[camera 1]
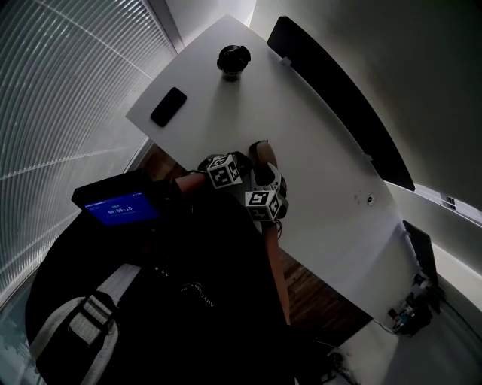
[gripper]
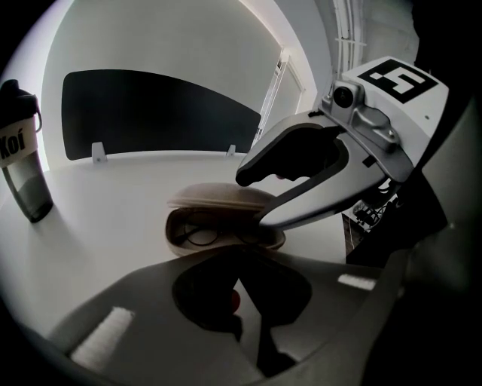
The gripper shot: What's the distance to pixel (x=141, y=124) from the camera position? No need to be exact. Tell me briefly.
I'd estimate 26cm.

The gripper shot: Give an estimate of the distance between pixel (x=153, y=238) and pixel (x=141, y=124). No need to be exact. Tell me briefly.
Around 35cm, point to point.

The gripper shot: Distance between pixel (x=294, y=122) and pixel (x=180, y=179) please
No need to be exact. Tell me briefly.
27cm or so.

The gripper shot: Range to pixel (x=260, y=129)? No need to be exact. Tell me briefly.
Roughly 103cm from the viewpoint.

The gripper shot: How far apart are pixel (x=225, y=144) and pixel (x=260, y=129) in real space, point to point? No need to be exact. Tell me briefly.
Around 66cm, point to point.

